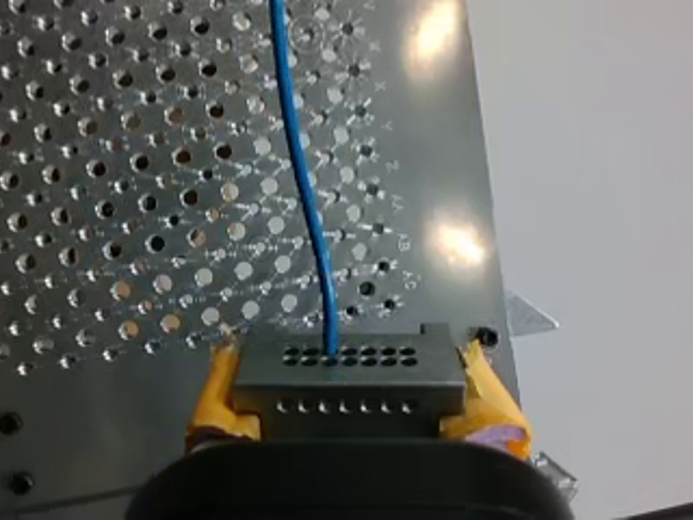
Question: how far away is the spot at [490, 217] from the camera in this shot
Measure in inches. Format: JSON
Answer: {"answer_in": 13.4}

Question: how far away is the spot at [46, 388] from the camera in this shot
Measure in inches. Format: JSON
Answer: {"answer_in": 12.4}

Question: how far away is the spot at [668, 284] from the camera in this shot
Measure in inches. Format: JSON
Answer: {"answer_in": 15.1}

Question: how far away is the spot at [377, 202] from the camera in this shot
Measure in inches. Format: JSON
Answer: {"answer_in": 13.1}

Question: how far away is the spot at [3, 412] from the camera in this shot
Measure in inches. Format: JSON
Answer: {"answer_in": 12.3}

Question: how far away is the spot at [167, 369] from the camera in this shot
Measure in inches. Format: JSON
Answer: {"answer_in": 12.6}

